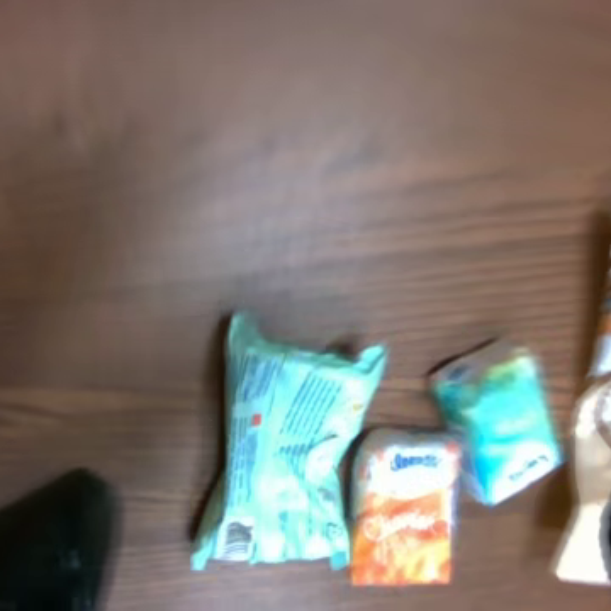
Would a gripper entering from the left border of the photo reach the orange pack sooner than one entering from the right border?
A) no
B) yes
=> A)
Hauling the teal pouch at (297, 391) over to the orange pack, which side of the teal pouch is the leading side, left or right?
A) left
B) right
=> B)
